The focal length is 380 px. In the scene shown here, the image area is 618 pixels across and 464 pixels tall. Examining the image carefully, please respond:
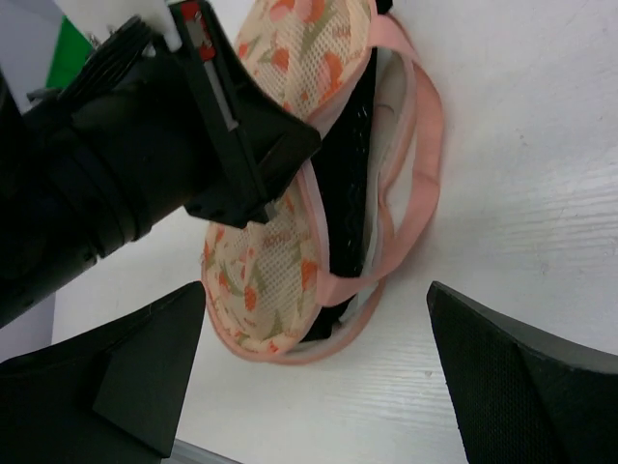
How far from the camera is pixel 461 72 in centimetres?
25.7

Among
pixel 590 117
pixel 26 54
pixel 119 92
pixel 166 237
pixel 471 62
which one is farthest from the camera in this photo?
pixel 26 54

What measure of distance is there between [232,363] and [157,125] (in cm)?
27.9

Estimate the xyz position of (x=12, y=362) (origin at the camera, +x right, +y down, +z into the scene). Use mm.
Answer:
(-60, 24, 74)

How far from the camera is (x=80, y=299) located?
0.62m

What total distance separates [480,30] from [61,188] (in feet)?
0.86

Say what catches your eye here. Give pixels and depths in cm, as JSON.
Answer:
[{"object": "bra", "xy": [350, 164], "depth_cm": 27.7}]

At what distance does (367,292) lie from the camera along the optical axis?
0.925ft

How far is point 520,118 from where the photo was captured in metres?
0.23

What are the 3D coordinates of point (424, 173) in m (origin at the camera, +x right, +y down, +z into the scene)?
(0.074, -0.044, 0.261)

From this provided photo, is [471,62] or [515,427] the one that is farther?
[471,62]

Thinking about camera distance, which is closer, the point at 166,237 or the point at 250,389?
the point at 250,389

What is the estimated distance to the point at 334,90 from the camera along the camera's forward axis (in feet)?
0.80

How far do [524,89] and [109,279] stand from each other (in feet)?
1.86

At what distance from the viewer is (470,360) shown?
108 millimetres

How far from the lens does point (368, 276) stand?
264 millimetres

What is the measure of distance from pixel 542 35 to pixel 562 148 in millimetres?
73

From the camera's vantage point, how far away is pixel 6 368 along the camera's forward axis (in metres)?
0.07
